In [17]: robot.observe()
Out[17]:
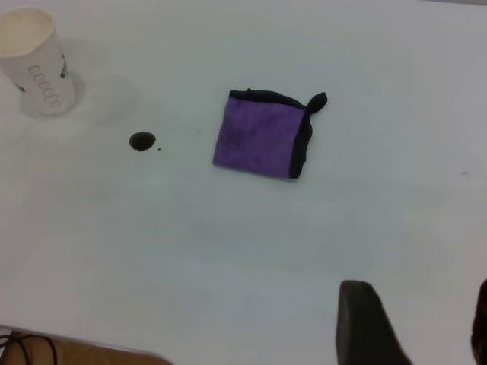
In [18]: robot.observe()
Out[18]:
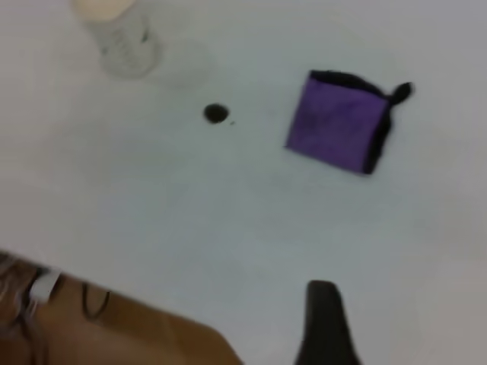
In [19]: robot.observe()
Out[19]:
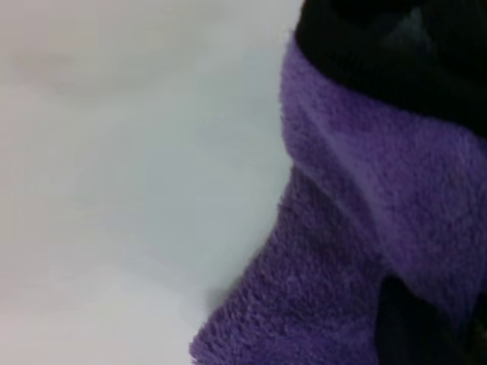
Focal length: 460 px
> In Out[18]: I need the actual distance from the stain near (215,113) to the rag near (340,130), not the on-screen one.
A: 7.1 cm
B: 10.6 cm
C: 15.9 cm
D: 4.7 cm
C
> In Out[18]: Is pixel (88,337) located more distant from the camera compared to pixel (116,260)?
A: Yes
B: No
A
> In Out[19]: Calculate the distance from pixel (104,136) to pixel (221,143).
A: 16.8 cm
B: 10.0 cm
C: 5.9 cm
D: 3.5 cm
D
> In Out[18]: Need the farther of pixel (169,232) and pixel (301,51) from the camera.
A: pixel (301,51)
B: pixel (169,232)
A
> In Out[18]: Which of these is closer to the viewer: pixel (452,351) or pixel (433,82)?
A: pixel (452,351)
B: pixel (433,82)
A
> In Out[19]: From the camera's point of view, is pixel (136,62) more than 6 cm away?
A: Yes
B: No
A
